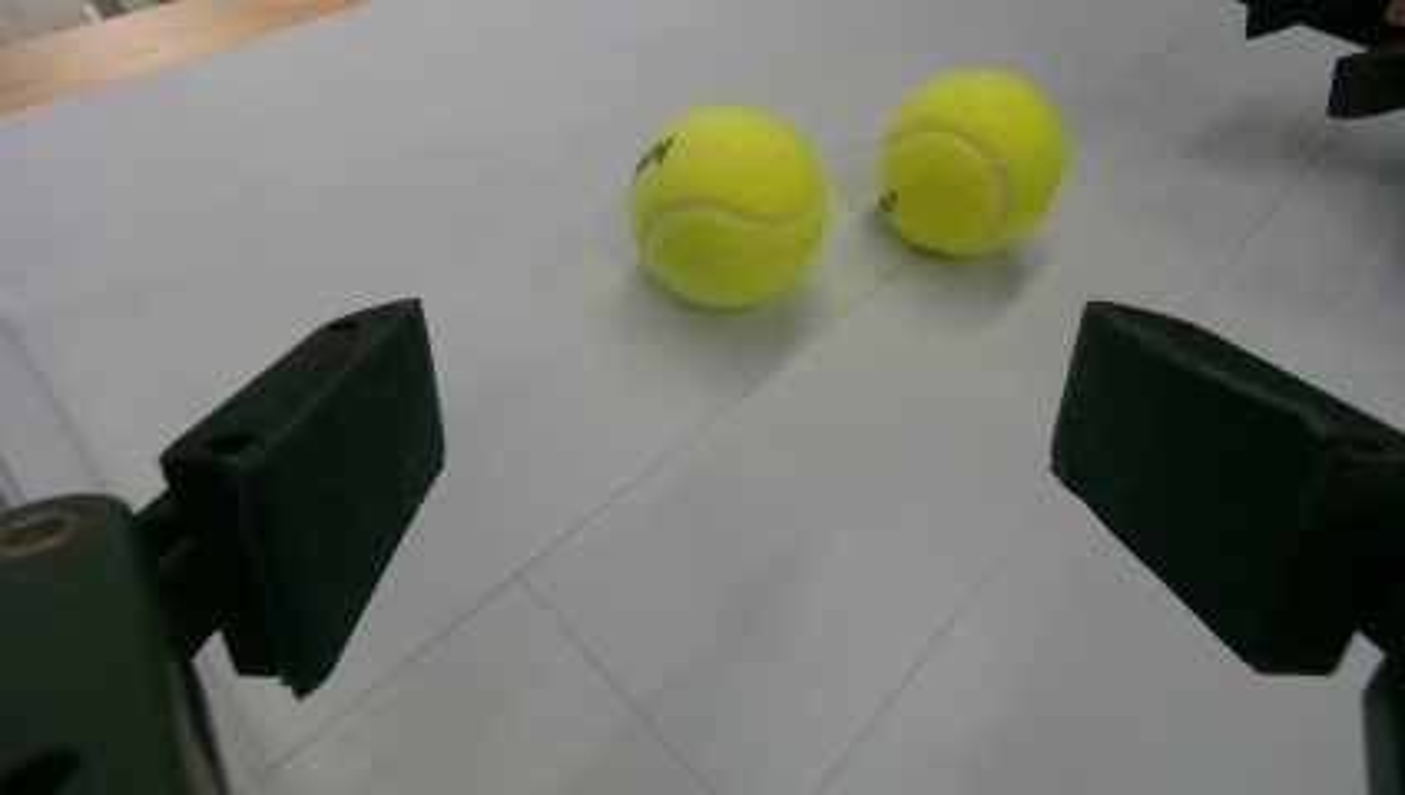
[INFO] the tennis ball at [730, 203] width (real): 6 centimeters.
